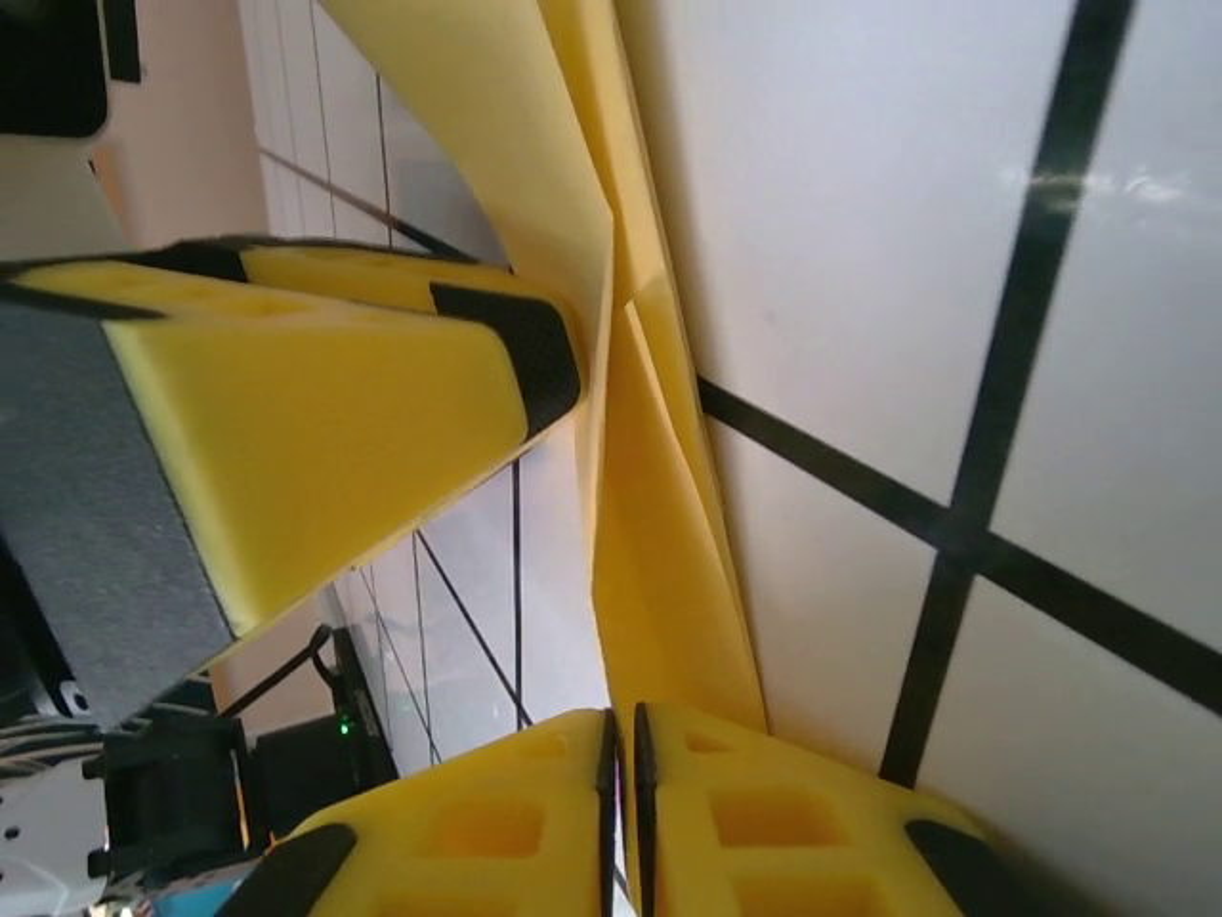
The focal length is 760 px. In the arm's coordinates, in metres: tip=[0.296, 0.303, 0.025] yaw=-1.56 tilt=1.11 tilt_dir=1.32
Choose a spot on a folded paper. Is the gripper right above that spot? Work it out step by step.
Folded paper: at (659, 537)
Spot straight below the gripper: (721, 714)
Offset right in the image ≈ -0.008 m
Offset up in the image ≈ 0.023 m
Image right, in the arm's axes = (cos(yaw), sin(yaw)) = (cos(-1.56), sin(-1.56)) = (0.011, -1.000)
Image up, in the arm's axes = (-sin(yaw), cos(yaw)) = (1.000, 0.011)
Move = offset right × image right + offset up × image up = -0.008 × (0.011, -1.000) + 0.023 × (1.000, 0.011) = (0.023, 0.008) m
Goal = tip + move = (0.296, 0.303) + (0.023, 0.008) = (0.319, 0.311) m
Length of the move = √(0.023² + 0.008²) = 0.024 m
Lined up (within 0.02 m)? 0.024 ≥ 0.02, so no
